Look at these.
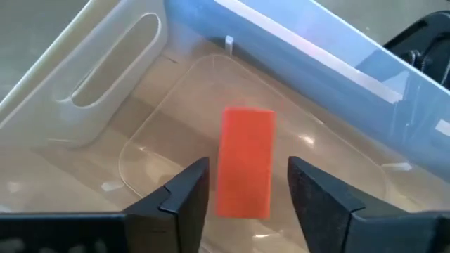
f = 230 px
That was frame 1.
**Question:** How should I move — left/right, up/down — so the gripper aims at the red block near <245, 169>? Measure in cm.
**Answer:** 0.3 cm to the left, then 0.1 cm down

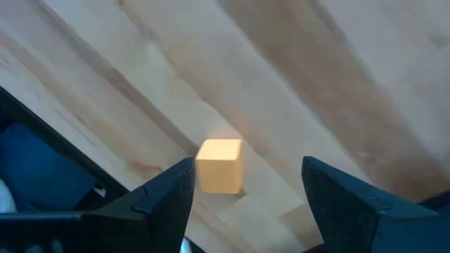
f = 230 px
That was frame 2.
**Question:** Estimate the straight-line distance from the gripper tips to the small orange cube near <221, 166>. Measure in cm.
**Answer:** About 5.4 cm

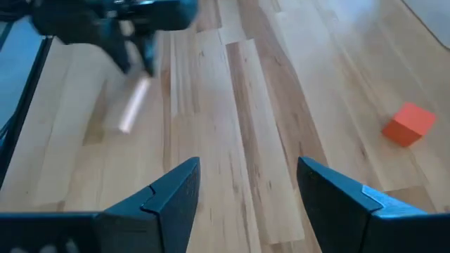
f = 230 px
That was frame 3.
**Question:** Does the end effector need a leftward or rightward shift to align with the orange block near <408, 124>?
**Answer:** Right

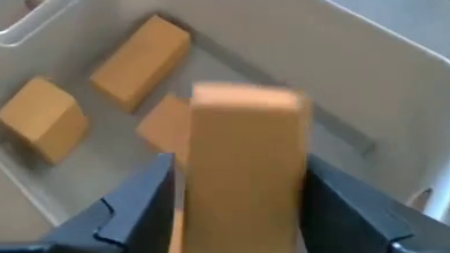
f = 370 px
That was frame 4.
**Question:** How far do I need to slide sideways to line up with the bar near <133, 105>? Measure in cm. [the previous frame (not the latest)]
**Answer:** 14.6 cm to the left

